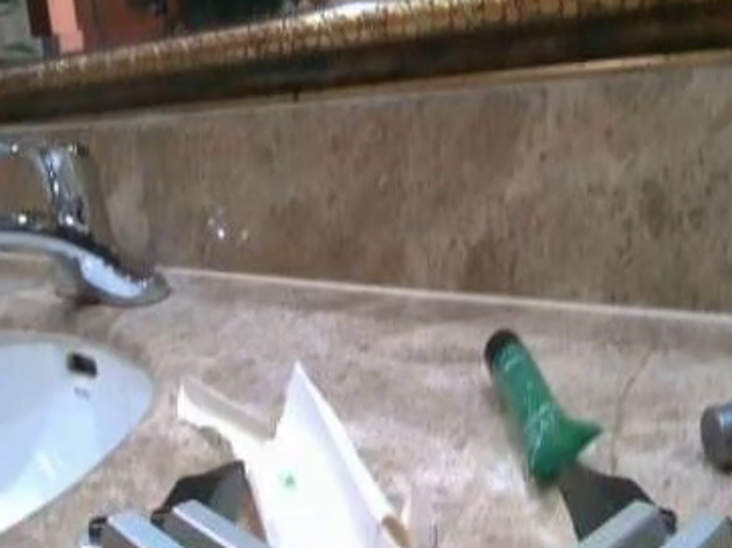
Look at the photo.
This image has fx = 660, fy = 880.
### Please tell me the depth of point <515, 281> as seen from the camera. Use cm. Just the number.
50.1

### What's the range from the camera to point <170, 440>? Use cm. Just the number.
39.1

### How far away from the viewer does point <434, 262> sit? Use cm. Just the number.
53.4

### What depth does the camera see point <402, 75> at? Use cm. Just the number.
51.8

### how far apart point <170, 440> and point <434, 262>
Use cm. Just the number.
23.8

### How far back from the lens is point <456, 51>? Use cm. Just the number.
48.6

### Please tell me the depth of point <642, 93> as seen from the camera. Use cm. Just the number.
42.9

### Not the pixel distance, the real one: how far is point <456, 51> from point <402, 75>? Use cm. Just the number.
5.0

